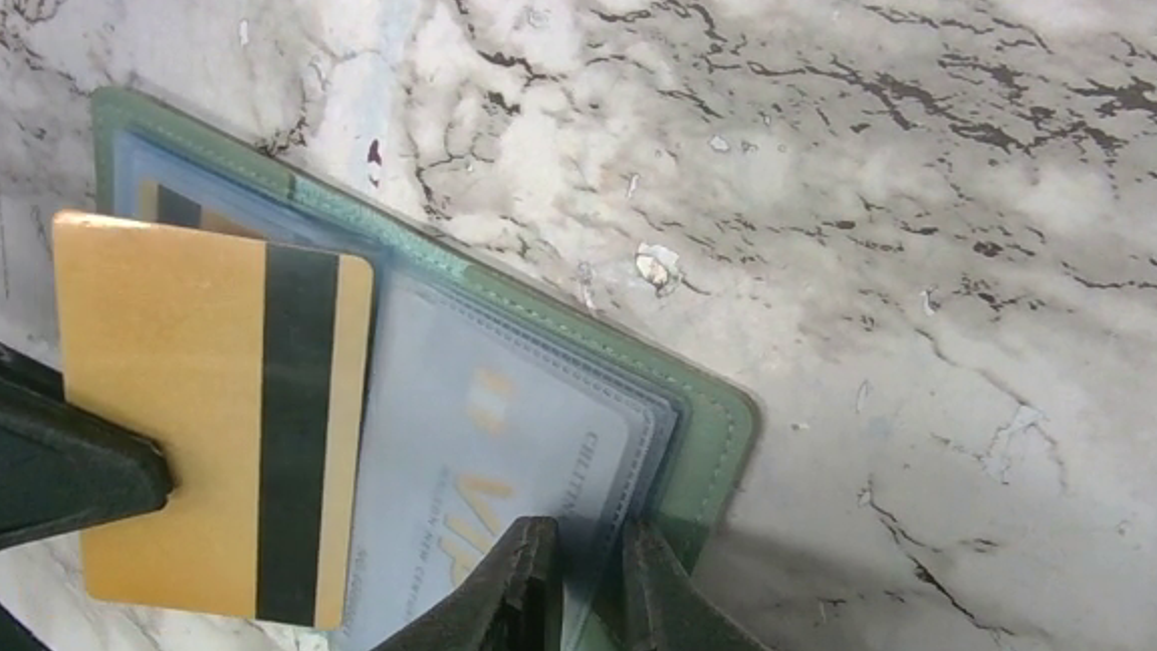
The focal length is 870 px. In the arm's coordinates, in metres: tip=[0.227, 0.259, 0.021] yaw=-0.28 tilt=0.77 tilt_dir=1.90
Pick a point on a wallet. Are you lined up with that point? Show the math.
Wallet: pixel (537, 416)
Spot straight below the gripper: (604, 528)
Offset right in the picture ~ -0.014 m
Offset up in the picture ~ 0.019 m
Picture right, in the arm's axes = (cos(yaw), sin(yaw)) = (cos(-0.28), sin(-0.28)) = (0.961, -0.276)
Picture up, in the arm's axes = (-sin(yaw), cos(yaw)) = (0.276, 0.961)
Move = offset right * picture right + offset up * picture up = -0.014 * (0.961, -0.276) + 0.019 * (0.276, 0.961) = (-0.008, 0.022) m
Target = tip + move = (0.227, 0.259) + (-0.008, 0.022) = (0.219, 0.281) m
Distance to move = sqrt((-0.008)**2 + 0.022**2) = 0.023 m
Lined up (within 0.02 m)? 0.023 >= 0.02, so no
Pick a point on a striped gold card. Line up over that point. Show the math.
Striped gold card: pixel (217, 320)
Spot straight below the gripper: (604, 528)
Offset right in the picture ~ -0.071 m
Offset up in the picture ~ 0.035 m
Picture right, in the arm's axes = (cos(yaw), sin(yaw)) = (cos(-0.28), sin(-0.28)) = (0.961, -0.276)
Picture up, in the arm's axes = (-sin(yaw), cos(yaw)) = (0.276, 0.961)
Move = offset right * picture right + offset up * picture up = -0.071 * (0.961, -0.276) + 0.035 * (0.276, 0.961) = (-0.059, 0.053) m
Target = tip + move = (0.227, 0.259) + (-0.059, 0.053) = (0.168, 0.312) m
Distance to move = sqrt((-0.059)**2 + 0.053**2) = 0.079 m
Lined up to begin with (within 0.02 m)? 0.079 >= 0.02, so no
